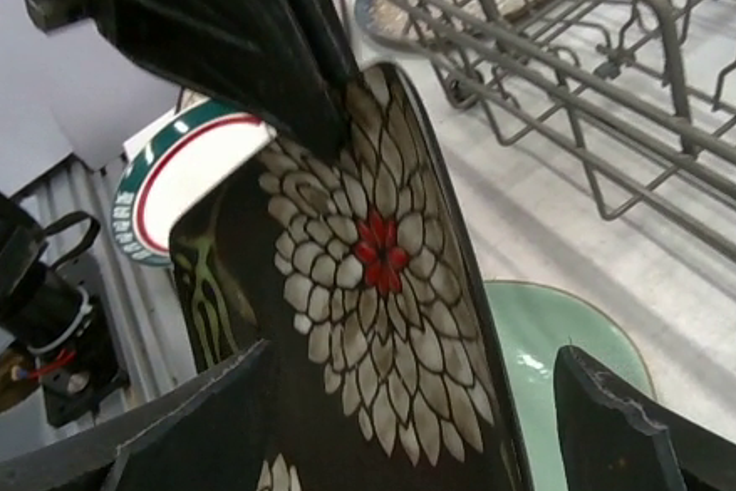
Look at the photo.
Which border of the frame, left or right, lies furthest from the mint round plate @ (540, 320)? -> Left.
Is the mint round plate @ (540, 320) closer to the image's left edge than to its right edge? -> No.
